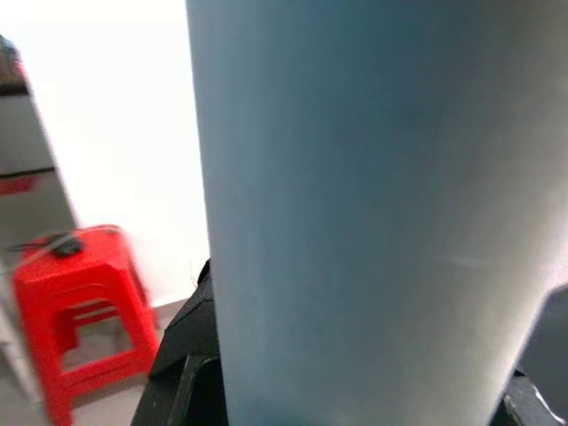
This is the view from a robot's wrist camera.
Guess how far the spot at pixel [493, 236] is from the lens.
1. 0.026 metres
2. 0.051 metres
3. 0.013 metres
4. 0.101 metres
2. 0.051 metres
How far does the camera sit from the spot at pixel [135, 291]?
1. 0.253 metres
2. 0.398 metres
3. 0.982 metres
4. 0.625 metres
3. 0.982 metres
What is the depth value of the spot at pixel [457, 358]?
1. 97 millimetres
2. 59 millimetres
2. 59 millimetres
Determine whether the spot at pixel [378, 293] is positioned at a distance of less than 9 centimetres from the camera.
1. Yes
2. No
1. Yes
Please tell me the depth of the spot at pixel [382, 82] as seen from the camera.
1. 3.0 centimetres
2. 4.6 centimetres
2. 4.6 centimetres
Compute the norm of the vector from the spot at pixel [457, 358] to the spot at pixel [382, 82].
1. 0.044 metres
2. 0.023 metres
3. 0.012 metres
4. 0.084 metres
1. 0.044 metres
